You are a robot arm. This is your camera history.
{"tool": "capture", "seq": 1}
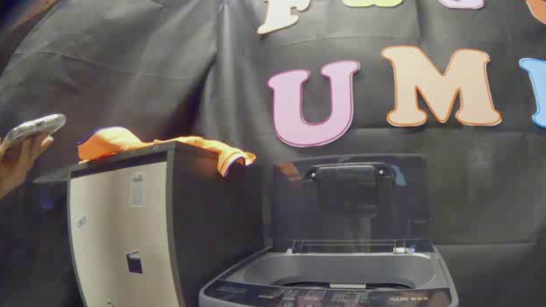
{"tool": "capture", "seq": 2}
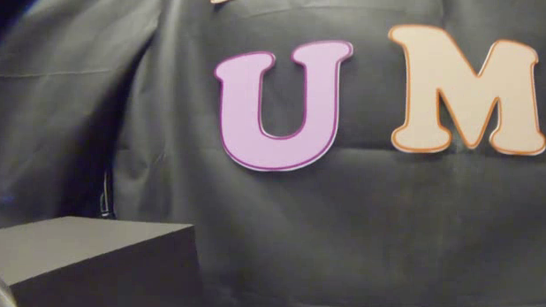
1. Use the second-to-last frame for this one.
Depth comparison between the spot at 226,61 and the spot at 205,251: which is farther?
spot at 226,61
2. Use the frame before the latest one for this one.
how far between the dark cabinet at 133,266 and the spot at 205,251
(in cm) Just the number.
13.9
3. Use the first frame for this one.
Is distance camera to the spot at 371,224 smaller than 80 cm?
Yes.
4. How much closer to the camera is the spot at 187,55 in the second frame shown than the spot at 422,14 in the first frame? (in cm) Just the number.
37.3
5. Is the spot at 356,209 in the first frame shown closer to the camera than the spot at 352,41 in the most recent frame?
No.
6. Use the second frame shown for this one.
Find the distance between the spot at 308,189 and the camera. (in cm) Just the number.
33.1
